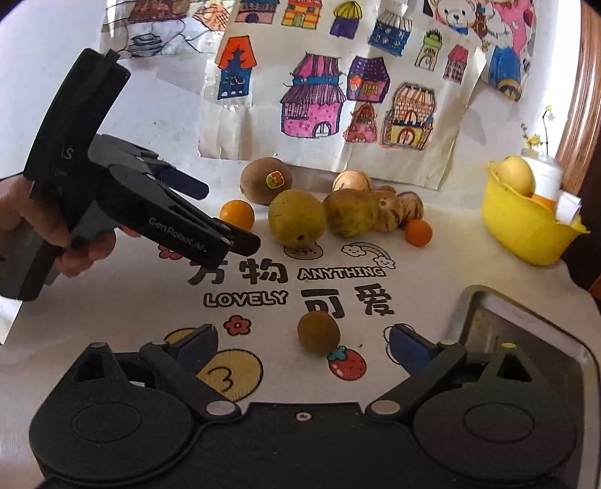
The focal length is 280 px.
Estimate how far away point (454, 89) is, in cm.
31.7
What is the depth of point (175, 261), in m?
0.26
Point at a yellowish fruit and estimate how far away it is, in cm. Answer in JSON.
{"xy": [297, 216], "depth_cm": 26.3}
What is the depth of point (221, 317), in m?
0.23
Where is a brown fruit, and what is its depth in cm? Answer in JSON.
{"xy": [266, 177], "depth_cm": 31.7}
